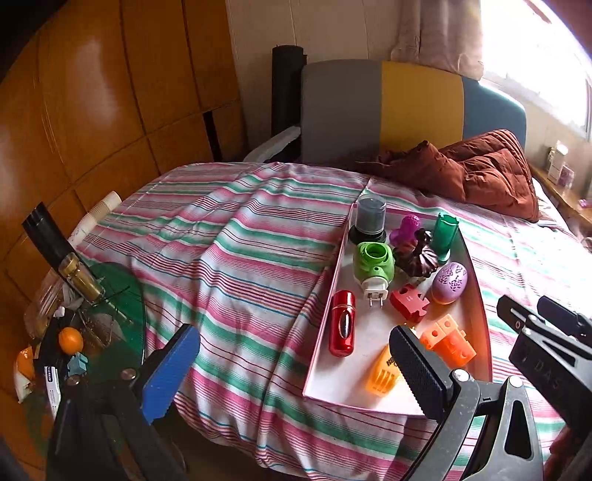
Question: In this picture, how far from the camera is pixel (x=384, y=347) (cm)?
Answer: 20.0

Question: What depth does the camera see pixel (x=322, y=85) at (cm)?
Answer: 81.8

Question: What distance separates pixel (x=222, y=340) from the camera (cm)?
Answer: 24.4

